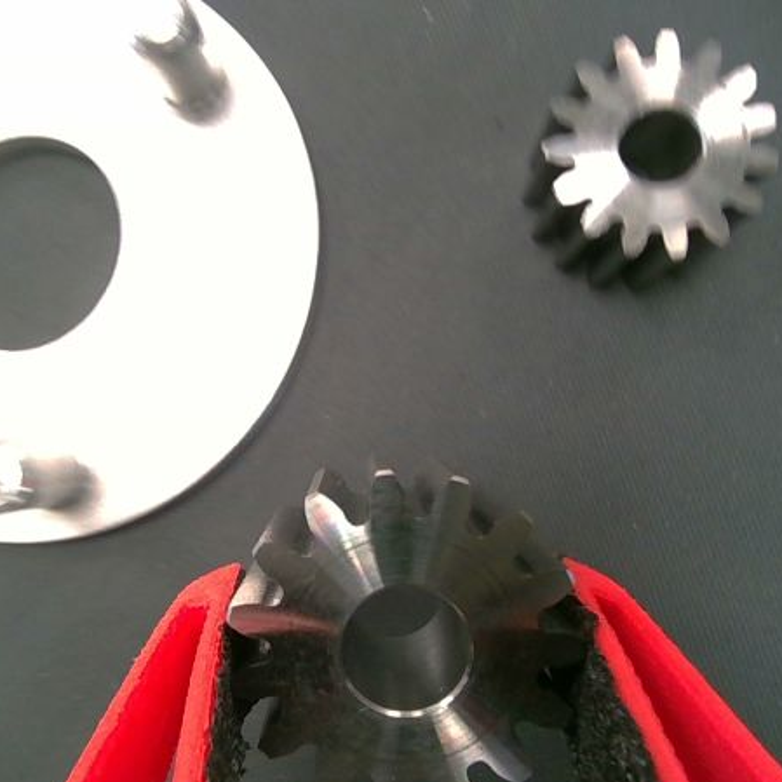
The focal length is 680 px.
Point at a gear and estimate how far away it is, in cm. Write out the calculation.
Pixel: (411, 636)
Endpoints: (254, 556), (523, 720)
Apparent size = √((523 − 254)² + (720 − 556)²) = 315 px
Actual size ≈ 3.7 cm
Distance = focal length × actual size / apparent size = 680 × 3.7 / 315 = 8.0 cm
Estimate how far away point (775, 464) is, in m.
0.144
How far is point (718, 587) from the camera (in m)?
0.144
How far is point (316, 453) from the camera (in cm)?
15.2
